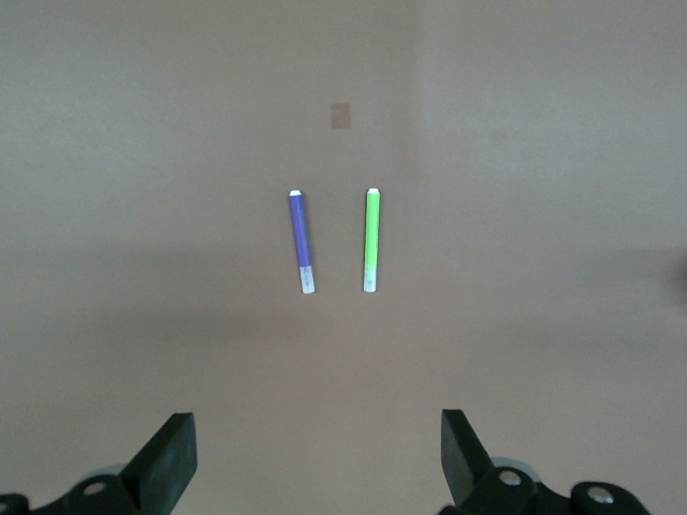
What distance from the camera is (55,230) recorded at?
53.4 centimetres

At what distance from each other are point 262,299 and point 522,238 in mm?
350

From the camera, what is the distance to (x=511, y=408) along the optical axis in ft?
1.906

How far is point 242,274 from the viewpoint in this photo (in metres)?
0.546

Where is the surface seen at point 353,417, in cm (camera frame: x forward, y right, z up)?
(58.2, 1.0, -21.8)

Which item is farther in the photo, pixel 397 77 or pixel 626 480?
pixel 626 480

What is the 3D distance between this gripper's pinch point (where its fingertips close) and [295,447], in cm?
47.5

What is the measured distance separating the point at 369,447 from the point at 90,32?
644 millimetres

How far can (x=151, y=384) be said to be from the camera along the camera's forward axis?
571mm

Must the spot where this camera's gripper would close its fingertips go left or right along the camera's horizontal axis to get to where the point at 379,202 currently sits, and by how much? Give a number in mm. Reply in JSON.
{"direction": "right", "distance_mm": 52}

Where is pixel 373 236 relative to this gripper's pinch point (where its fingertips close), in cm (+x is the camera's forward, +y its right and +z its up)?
(36.6, 4.4, 9.5)

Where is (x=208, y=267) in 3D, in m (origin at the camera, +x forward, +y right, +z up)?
(0.544, -0.181, -0.007)

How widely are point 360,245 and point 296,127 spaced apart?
167mm

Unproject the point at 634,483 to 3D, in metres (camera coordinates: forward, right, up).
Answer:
(0.603, 0.421, -0.323)

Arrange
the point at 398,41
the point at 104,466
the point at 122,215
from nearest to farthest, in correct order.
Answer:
the point at 398,41, the point at 122,215, the point at 104,466

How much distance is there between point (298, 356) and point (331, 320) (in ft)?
0.223

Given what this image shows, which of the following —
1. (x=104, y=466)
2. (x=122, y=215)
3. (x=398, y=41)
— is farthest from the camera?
(x=104, y=466)

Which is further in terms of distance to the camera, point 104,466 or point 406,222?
point 104,466

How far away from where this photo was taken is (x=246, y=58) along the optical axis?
49.9cm

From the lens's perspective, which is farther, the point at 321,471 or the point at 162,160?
the point at 321,471

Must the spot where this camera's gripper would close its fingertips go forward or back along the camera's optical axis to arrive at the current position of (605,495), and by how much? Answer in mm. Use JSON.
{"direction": "back", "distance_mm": 71}

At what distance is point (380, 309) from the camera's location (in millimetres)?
555

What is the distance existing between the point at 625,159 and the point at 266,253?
0.473m

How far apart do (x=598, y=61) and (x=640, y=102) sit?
0.074 metres

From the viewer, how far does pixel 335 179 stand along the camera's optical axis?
52.5cm

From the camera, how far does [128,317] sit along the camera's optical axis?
55.4 cm

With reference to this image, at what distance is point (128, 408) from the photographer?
0.577 metres
